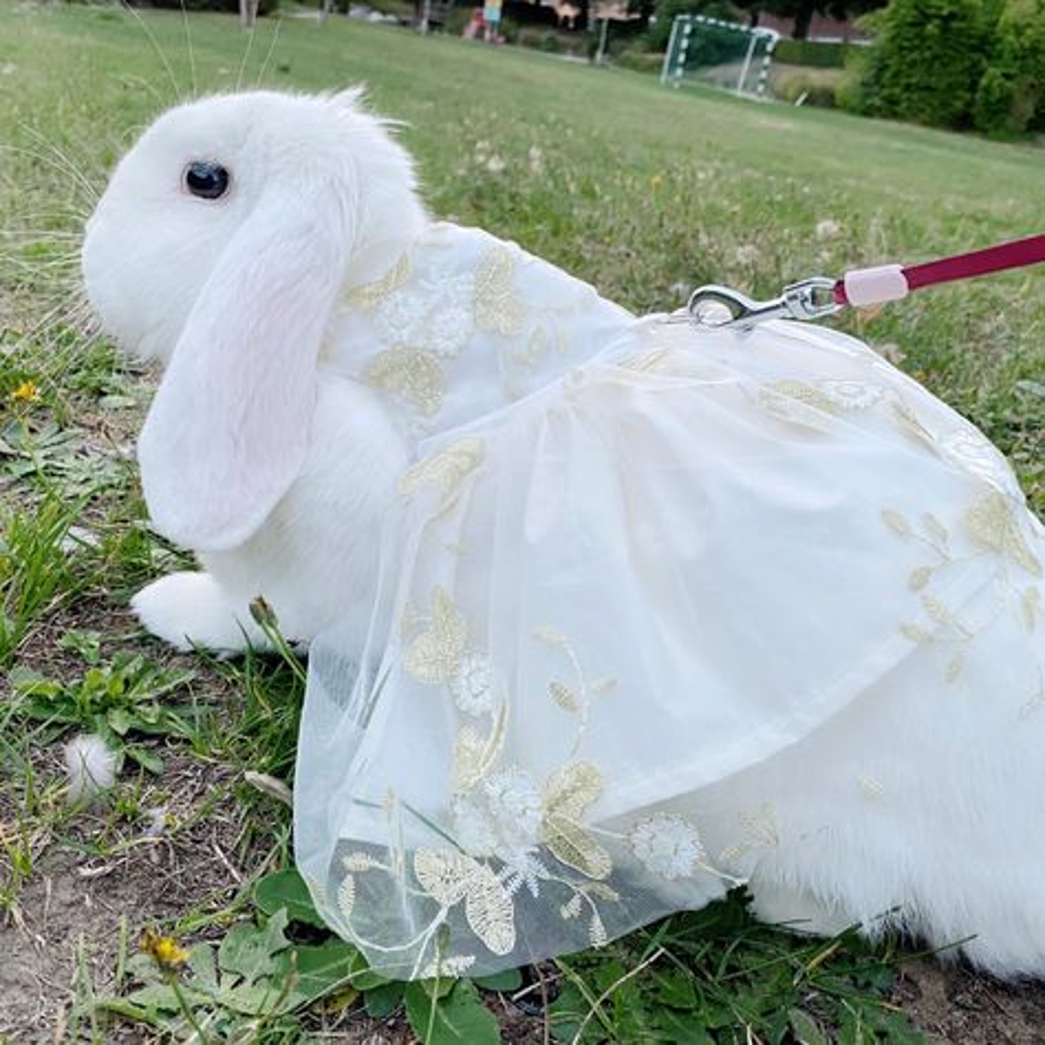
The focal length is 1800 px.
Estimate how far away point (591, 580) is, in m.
0.57
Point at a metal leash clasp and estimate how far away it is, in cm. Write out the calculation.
Position in the image: (759, 311)
Edge pixels: (673, 316), (834, 298)
Size in the image = sqrt((834 - 673)^2 + (316 - 298)^2) = 162 px
Physical size ≈ 5.7 cm
Distance = focal length * physical size / size in the image = 1800 * 5.7 / 162 = 63.3 cm
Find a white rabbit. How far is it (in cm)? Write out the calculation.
Position in the image: (256, 353)
Edge pixels: (252, 98), (261, 640)
Size in the image = sqrt((261 - 252)^2 + (640 - 98)^2) = 542 px
Physical size ≈ 18.3 cm
Distance = focal length * physical size / size in the image = 1800 * 18.3 / 542 = 60.8 cm
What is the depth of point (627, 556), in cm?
57.6
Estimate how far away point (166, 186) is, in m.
0.63
